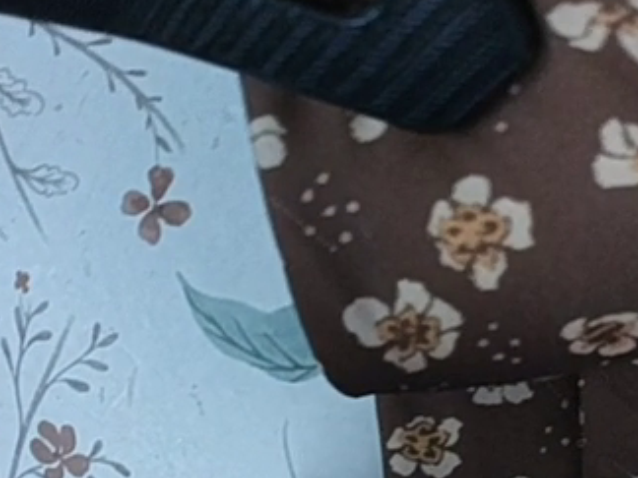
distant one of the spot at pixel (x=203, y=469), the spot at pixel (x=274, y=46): the spot at pixel (x=203, y=469)
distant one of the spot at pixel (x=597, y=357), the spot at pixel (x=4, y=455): the spot at pixel (x=4, y=455)
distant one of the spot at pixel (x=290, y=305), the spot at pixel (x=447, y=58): the spot at pixel (x=290, y=305)
